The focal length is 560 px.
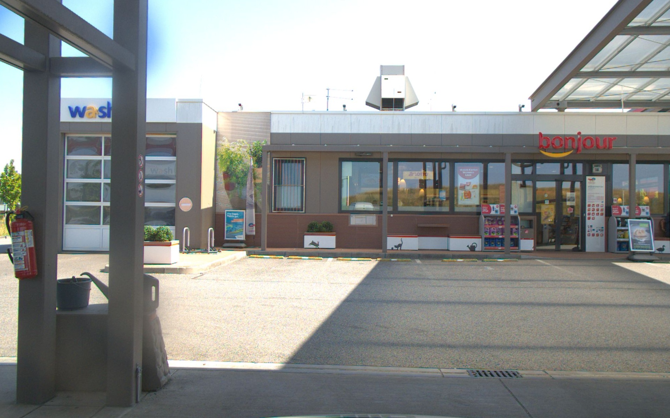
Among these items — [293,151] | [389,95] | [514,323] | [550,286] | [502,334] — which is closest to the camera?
[502,334]

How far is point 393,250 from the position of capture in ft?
57.9

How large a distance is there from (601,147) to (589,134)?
6.07 ft

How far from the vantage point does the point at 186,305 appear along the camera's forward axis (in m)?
8.65

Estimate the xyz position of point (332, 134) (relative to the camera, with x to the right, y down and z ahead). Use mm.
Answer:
(-257, -2258, 18709)

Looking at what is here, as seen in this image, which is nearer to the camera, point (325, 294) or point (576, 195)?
point (325, 294)

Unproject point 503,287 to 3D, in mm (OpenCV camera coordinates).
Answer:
(3204, 1543, 11099)

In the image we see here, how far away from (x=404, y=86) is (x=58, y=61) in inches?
688

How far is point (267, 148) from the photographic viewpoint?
675 inches

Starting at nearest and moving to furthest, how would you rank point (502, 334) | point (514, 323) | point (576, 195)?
point (502, 334), point (514, 323), point (576, 195)

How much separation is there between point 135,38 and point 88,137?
14646mm

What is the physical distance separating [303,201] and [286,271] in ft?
18.6

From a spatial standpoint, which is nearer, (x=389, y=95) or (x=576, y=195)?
(x=576, y=195)

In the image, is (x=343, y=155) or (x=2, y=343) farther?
(x=343, y=155)

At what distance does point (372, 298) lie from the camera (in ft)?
31.2

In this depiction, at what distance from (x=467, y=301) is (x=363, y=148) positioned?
8.49m

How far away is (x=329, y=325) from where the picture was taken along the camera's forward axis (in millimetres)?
7417

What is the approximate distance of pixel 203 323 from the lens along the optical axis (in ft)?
24.0

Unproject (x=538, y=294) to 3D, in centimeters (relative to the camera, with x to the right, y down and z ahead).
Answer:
(357, 153, 1014)

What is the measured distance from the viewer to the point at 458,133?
60.8 feet

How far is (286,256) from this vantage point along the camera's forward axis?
1668 cm

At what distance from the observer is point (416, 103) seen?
21797 millimetres

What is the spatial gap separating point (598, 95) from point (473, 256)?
659 cm
